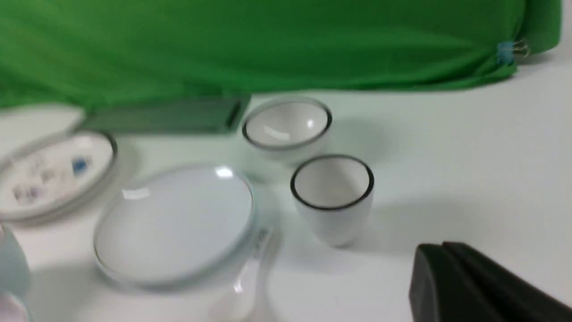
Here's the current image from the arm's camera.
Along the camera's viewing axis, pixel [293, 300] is 14.6 inches out.
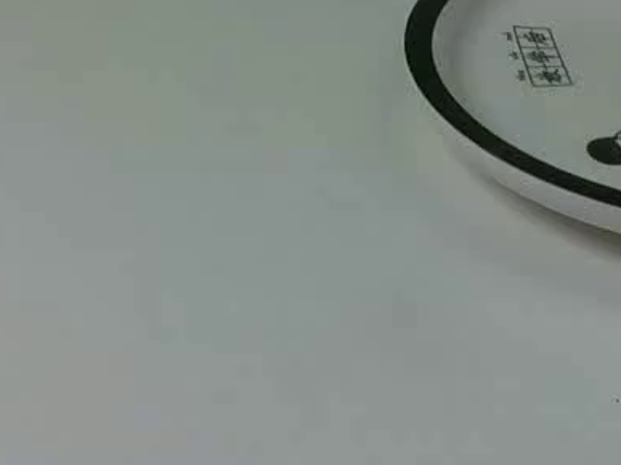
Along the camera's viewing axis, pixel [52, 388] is 13.5 inches out.
